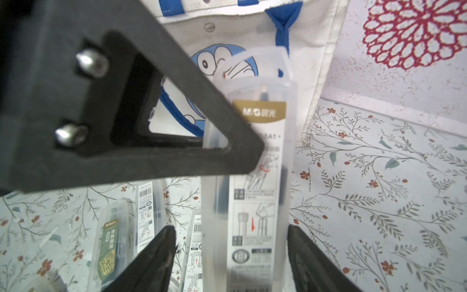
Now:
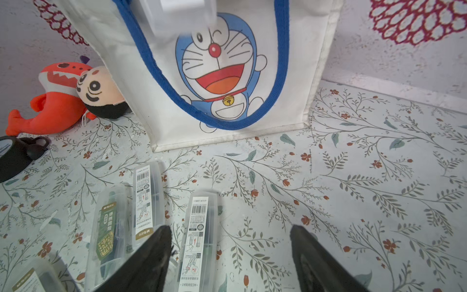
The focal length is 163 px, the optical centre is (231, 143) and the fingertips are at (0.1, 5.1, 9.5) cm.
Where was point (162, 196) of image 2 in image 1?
[164, 213]
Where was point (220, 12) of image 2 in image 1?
[225, 43]
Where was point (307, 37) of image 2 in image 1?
[305, 64]
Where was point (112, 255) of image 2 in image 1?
[114, 274]
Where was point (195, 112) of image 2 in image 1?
[199, 132]
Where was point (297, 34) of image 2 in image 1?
[296, 62]
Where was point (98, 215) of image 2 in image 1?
[100, 232]
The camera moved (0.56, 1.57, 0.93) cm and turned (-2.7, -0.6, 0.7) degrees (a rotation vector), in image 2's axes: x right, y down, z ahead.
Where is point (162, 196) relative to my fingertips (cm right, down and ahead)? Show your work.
Match in image 1: (164, 213)
Lens distortion: small
With the camera's turn undone = (164, 213) rotated by (2.7, 0.6, -0.7) degrees = (168, 205)
Parallax in y = 205 - 196 = 9 px, too small to triangulate
Depth by eye: about 26.2 cm
Right of the camera: about -11.1 cm
Down from the camera: about 8.0 cm
Offset = (right, down, depth) - fingertips = (-11.1, 8.0, 26.2) - (0.1, 5.1, 9.5) = (-11.2, 2.9, 16.7) cm
Between the fingers? no
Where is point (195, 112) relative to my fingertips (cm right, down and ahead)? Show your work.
Match in image 1: (199, 132)
Lens distortion: small, but non-square pixels can throw off triangulation
Depth by eye: about 24.9 cm
Right of the camera: about -5.4 cm
Down from the camera: about -4.4 cm
Offset = (right, down, depth) - fingertips = (-5.4, -4.4, 24.9) - (0.1, 5.1, 9.5) = (-5.5, -9.5, 15.4) cm
Between the fingers? no
